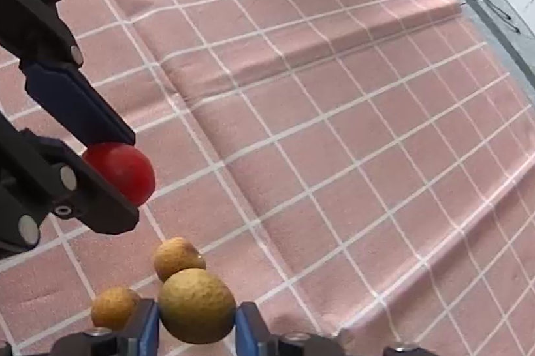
1. If someone looks at a mirrored copy of this photo, which side, left or right, should they search for the yellow fruit at [175, 253]?
Right.
2. Is the yellow fruit at [175, 253]'s pixel x-coordinate greater than half the image width?
No.
